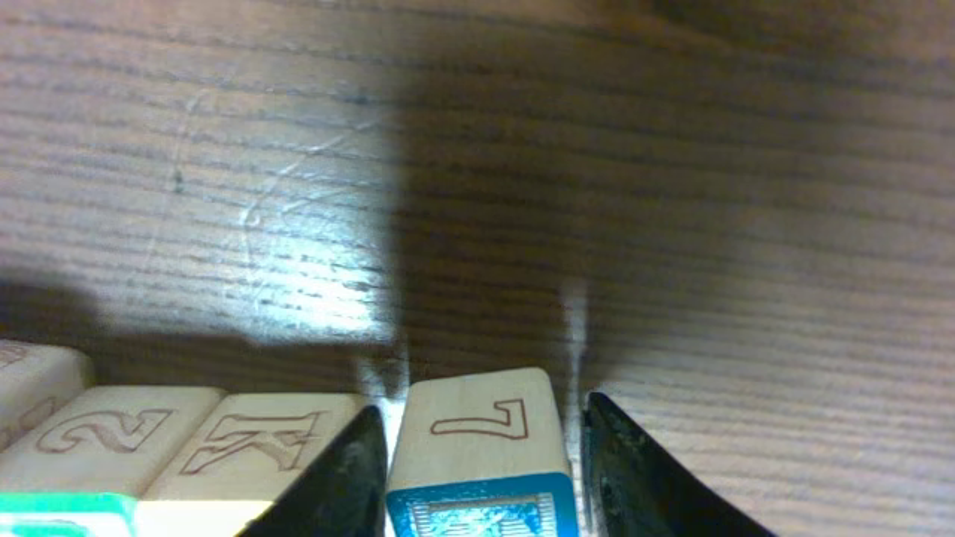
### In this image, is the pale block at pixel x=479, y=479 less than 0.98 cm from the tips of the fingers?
no

